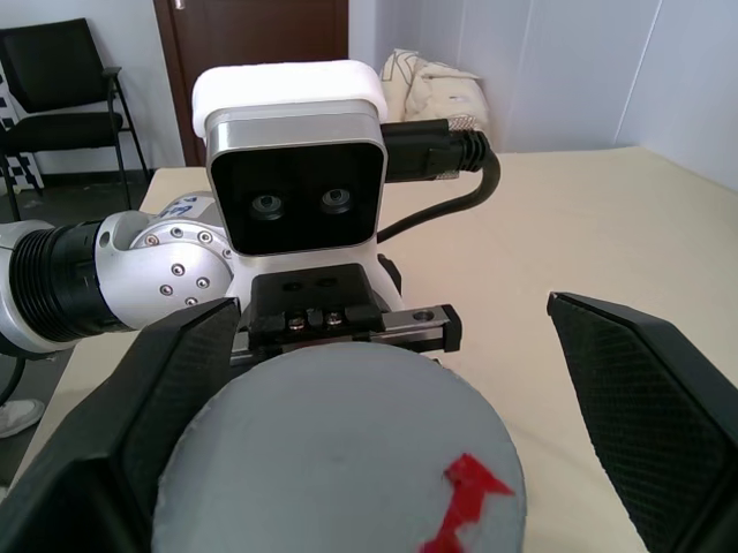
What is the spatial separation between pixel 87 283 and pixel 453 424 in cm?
19.1

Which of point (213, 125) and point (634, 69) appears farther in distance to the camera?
point (634, 69)

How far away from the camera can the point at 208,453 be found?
64 mm

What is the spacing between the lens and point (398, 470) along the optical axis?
64 mm

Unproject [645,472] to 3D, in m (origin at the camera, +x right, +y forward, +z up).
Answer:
(0.044, 0.070, -0.031)

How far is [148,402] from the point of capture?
0.201 ft

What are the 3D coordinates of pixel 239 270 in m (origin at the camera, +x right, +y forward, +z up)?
(-0.040, 0.150, 0.001)

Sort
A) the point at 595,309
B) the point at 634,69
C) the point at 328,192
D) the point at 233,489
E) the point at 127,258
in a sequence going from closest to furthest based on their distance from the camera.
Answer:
the point at 233,489 → the point at 595,309 → the point at 328,192 → the point at 127,258 → the point at 634,69

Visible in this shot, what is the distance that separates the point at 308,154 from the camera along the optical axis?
0.106m

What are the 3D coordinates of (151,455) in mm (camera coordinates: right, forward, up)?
(-28, 61, -24)

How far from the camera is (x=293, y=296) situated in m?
0.132

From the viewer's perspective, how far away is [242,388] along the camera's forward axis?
71 millimetres

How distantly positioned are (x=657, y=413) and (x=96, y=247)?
8.42 inches

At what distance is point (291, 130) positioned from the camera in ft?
0.343

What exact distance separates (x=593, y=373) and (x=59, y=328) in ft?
0.734

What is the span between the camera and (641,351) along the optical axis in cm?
7.1

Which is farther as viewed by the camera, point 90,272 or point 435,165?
point 90,272

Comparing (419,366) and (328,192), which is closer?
(419,366)

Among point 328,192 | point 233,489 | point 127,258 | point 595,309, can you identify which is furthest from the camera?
point 127,258

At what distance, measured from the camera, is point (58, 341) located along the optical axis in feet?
0.713

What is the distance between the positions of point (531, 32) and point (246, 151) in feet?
3.706

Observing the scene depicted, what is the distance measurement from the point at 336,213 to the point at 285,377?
0.065 m

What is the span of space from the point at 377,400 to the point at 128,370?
3.8 cm
